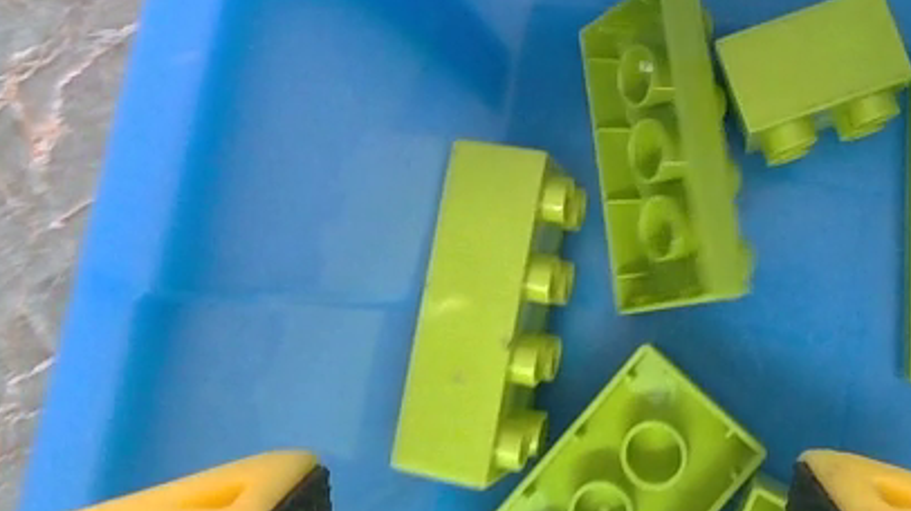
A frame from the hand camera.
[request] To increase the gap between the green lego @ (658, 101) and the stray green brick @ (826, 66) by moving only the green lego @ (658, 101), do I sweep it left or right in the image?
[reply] left
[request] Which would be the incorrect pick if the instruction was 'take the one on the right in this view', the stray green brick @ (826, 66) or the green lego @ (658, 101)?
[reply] the green lego
